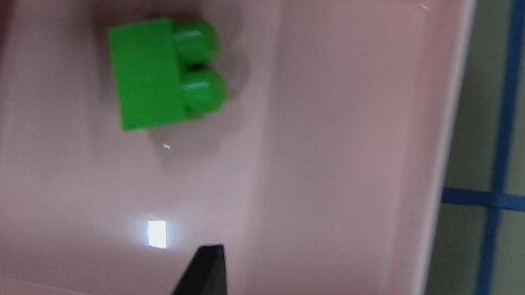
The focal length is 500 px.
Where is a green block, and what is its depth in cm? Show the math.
Pixel: (165, 87)
Edge pixels: (159, 20), (176, 122)
Span in pixels = √((176 - 159)² + (122 - 20)²) = 103 px
Physical span ≈ 6.1 cm
Depth = focal length · physical span / span in pixels = 500 · 6.1 / 103 = 29.6 cm
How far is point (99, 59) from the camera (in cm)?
33.3
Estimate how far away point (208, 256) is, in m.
0.14
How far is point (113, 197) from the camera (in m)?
0.33
